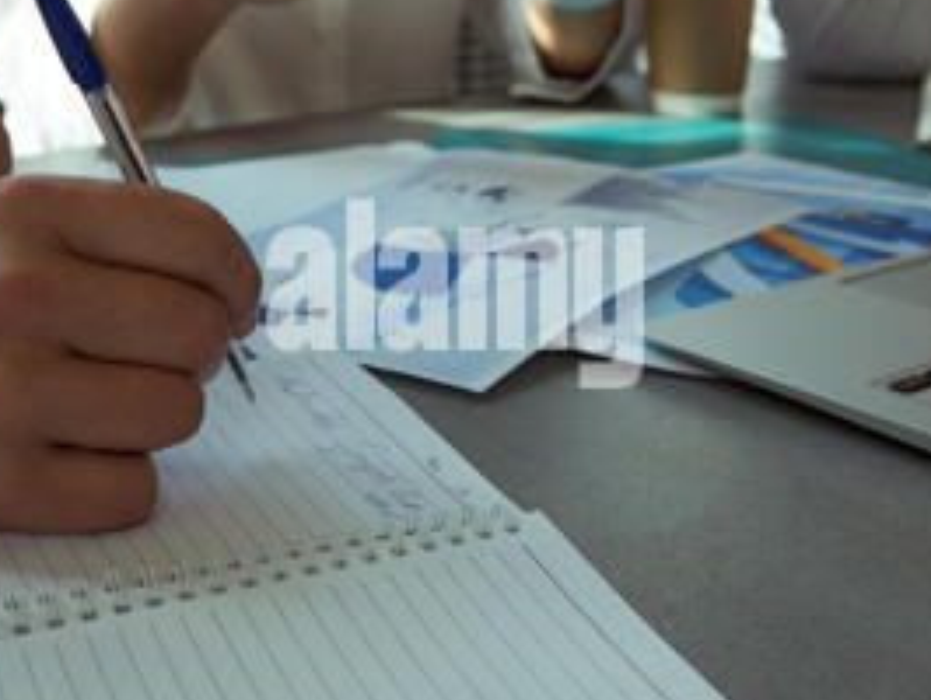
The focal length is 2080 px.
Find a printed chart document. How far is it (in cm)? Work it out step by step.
Location: (491, 257)
Opposite edges: (274, 299), (799, 208)
Size in pixels = √((799 − 274)² + (299 − 208)²) = 533 px
Physical size ≈ 22.0 cm
Depth = focal length × physical size ÷ size in pixels = 2080 × 22.0 ÷ 533 = 85.9 cm
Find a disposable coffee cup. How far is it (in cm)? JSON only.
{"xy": [698, 19], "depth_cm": 107.7}
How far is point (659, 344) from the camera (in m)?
0.782
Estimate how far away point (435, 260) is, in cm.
85.3
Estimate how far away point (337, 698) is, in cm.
60.2
